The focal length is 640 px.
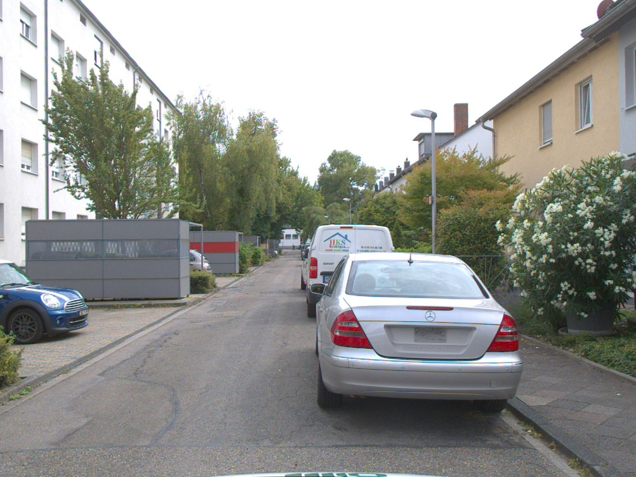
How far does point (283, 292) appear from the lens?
21503 mm

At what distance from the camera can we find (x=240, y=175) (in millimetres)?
49163

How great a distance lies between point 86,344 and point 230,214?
133 ft

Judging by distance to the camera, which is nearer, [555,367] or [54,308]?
[555,367]

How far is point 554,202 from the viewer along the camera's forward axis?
892 centimetres

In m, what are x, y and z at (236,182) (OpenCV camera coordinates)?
(-6.15, -4.04, 48.37)

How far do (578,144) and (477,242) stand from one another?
4463mm

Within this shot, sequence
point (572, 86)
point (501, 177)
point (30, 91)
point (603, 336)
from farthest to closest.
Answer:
point (30, 91), point (501, 177), point (572, 86), point (603, 336)

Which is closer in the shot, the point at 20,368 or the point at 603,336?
the point at 20,368

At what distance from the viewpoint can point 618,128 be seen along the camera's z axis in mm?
14819

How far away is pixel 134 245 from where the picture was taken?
61.3 feet

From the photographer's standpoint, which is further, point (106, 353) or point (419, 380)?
point (106, 353)

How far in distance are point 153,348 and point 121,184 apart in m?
14.7

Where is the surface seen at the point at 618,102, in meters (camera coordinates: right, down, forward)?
(6.84, -2.94, 14.77)

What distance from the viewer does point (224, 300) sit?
63.1 feet

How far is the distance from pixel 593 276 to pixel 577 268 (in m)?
0.27

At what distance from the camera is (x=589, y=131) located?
16.2 metres

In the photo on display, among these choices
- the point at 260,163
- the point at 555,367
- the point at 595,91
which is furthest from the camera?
the point at 260,163

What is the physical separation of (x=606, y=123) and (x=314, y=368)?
10741mm

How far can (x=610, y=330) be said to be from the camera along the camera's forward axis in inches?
367

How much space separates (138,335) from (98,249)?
7.70 meters

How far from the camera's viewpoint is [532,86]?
62.8 ft

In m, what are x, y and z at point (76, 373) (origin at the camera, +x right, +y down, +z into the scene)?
(-3.10, 1.65, 8.18)
